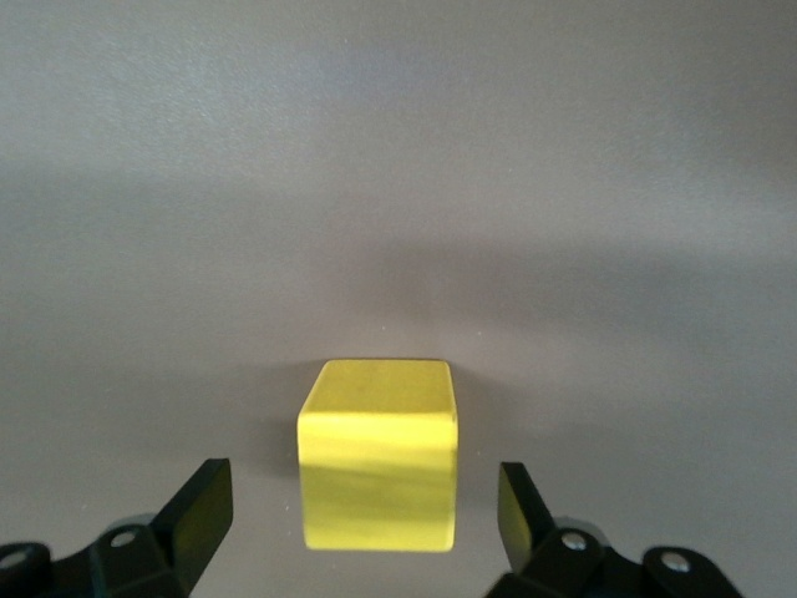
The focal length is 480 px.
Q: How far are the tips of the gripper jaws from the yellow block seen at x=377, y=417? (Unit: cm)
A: 2.9 cm
